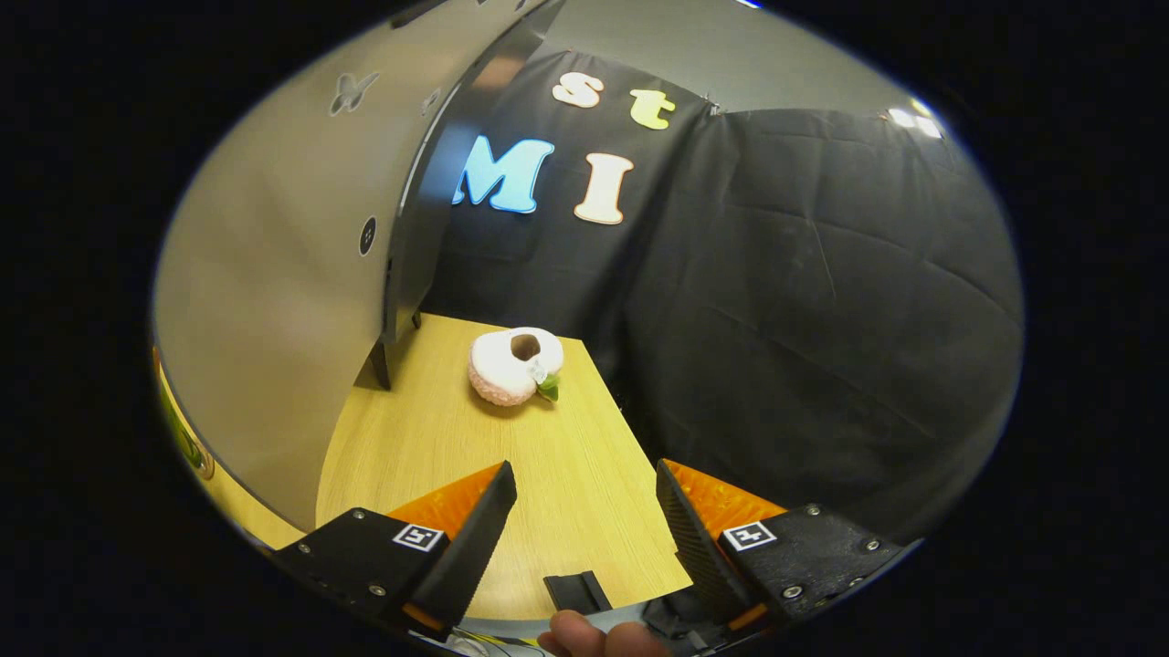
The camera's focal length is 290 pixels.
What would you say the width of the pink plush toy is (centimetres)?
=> 16 centimetres
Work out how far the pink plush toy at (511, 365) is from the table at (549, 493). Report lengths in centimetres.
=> 23 centimetres
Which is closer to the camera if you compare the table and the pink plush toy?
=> the table
